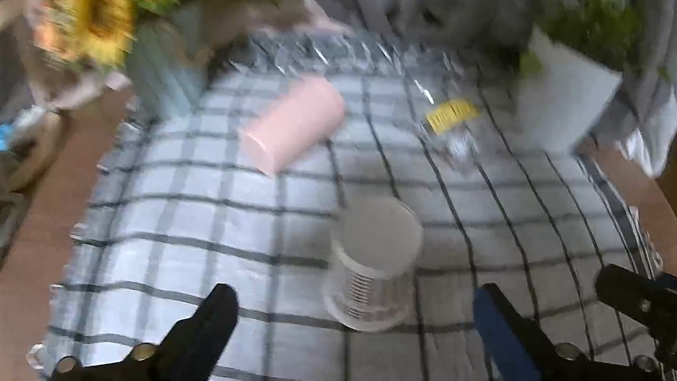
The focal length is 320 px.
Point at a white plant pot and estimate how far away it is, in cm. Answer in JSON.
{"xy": [559, 101], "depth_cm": 33.5}
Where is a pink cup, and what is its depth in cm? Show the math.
Position in the image: (309, 113)
Opposite edges: (252, 160), (335, 89)
Span in the image = √((335 − 252)² + (160 − 89)²) = 109 px
Real span ≈ 11.7 cm
Distance = focal length × real span / span in the image = 320 × 11.7 / 109 = 34.3 cm
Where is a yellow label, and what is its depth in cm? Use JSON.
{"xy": [457, 111], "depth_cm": 31.6}
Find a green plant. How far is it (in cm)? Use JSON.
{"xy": [596, 32], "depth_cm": 26.2}
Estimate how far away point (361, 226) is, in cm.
18.8
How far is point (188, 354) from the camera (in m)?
0.071
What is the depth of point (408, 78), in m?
0.477
